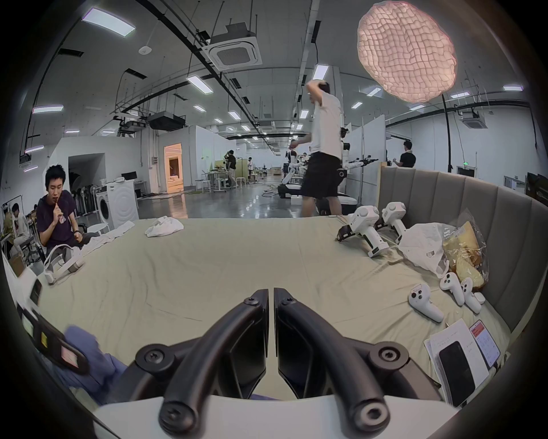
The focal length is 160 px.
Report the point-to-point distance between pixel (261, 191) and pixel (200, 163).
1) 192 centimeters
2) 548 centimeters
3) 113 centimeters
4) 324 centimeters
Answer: 4) 324 centimeters
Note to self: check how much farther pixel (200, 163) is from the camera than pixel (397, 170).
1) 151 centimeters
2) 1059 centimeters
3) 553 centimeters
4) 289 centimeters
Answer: 3) 553 centimeters
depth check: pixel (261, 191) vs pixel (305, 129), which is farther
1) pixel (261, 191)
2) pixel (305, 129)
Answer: 2) pixel (305, 129)
